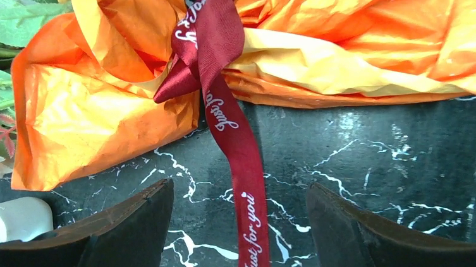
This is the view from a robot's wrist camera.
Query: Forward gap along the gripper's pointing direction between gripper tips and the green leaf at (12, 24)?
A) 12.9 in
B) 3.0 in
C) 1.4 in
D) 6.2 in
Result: B)
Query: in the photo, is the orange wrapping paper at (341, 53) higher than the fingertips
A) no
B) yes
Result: B)
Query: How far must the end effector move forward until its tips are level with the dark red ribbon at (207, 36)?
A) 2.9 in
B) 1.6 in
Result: B)
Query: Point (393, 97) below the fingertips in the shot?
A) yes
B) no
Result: B)
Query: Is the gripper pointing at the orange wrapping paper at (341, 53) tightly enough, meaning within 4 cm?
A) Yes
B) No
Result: B)
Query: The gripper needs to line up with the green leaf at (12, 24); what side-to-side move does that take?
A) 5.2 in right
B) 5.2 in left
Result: B)
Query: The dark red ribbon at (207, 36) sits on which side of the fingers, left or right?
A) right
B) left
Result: B)
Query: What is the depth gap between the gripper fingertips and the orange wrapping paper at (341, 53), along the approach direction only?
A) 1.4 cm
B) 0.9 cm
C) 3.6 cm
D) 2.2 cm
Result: C)
